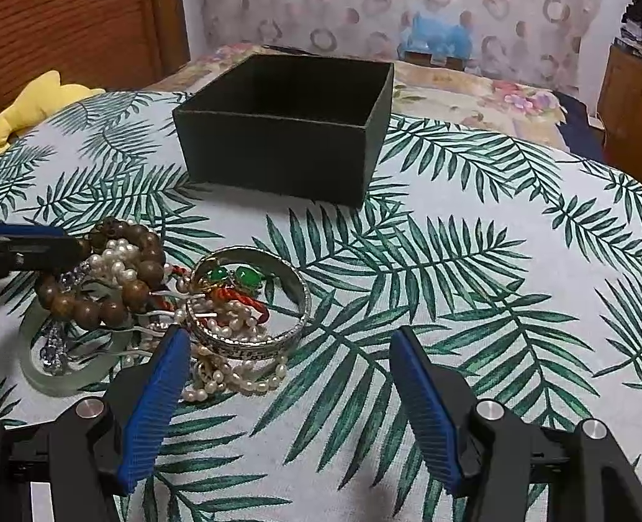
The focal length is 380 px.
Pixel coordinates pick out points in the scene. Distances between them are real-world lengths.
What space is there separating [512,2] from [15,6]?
208.3 cm

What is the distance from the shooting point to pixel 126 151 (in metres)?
0.300

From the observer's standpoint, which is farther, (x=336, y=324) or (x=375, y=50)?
(x=375, y=50)

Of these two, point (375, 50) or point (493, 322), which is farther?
point (375, 50)

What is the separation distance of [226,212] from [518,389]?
196 millimetres

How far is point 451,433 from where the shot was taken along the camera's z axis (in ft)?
0.240

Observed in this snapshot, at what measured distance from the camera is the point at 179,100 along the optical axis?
1.216 ft

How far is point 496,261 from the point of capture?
8.12 inches

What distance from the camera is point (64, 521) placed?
0.143ft

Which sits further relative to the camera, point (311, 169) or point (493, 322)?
point (311, 169)

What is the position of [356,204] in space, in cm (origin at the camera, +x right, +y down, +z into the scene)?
(2.2, -3.5, 23.5)

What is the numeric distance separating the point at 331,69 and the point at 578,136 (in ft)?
3.517

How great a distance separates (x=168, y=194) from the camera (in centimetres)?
25.3

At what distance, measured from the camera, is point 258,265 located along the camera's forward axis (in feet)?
0.645

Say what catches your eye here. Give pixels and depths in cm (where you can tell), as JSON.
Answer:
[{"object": "yellow plush toy", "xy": [25, 117], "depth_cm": 53.0}, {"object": "pale green jade bangle", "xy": [56, 378]}, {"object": "open black box", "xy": [286, 155], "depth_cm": 22.2}, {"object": "floral cover", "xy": [466, 92], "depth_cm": 112.7}, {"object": "silver bangle", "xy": [274, 341]}, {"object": "brown wooden bead bracelet", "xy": [140, 254]}]

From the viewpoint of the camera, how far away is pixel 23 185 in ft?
0.898

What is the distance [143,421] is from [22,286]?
0.190m

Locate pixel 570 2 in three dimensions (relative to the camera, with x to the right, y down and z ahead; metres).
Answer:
(1.312, -1.259, 1.291)
